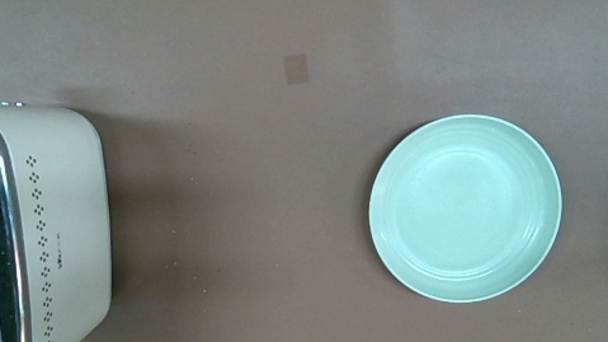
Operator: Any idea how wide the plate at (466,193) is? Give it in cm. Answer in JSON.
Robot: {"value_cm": 20.0}
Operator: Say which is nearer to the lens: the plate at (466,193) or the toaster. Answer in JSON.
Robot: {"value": "toaster"}
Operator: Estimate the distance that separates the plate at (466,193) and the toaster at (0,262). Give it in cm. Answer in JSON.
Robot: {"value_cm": 43.7}
